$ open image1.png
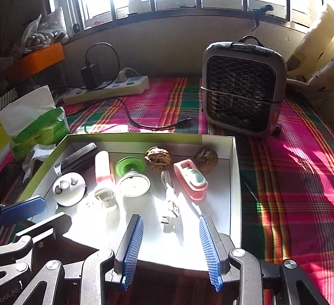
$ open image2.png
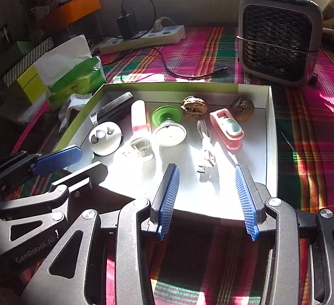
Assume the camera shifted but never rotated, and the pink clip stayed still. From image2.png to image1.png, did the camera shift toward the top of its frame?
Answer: yes
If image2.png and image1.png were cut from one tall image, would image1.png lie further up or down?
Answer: up
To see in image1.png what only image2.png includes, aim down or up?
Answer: down
